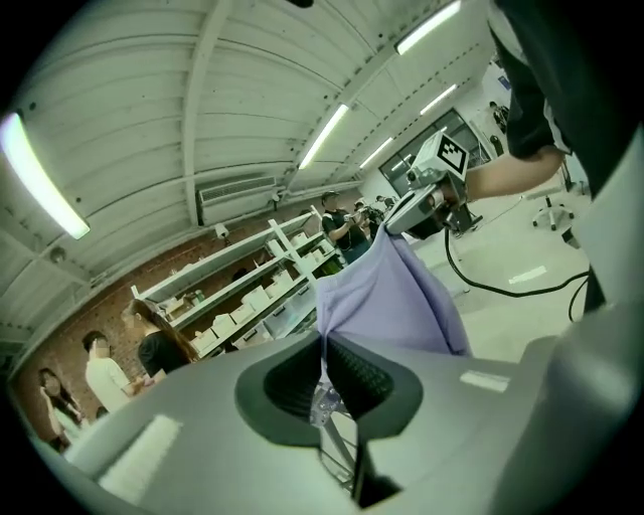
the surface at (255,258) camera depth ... 251 cm
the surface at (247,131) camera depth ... 144 cm
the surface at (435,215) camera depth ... 23 cm
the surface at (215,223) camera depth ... 225 cm
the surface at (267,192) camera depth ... 250 cm
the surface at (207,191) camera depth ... 164 cm
